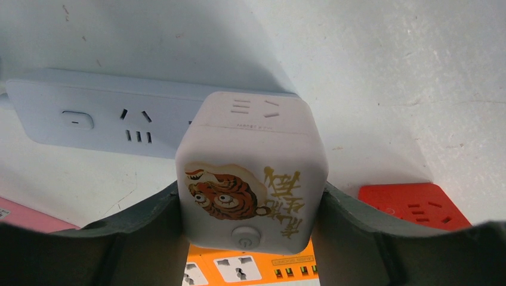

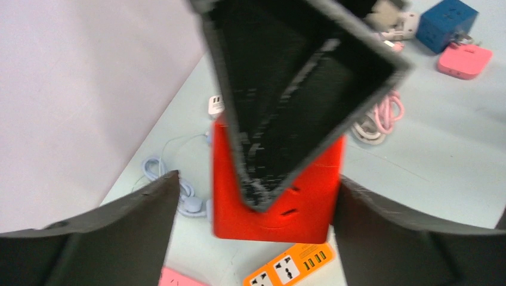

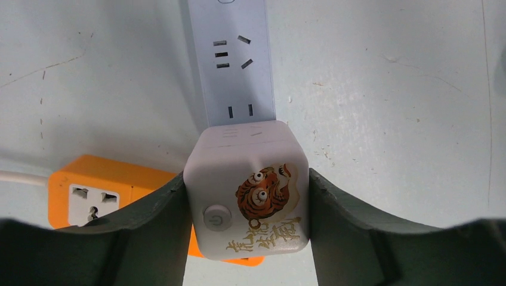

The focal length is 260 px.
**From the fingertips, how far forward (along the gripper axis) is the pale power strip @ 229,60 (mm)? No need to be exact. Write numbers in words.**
Fifty-four millimetres

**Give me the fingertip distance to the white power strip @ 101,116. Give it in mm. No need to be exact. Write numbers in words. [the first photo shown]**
Ninety-five millimetres

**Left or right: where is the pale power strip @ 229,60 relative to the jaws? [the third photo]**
Left

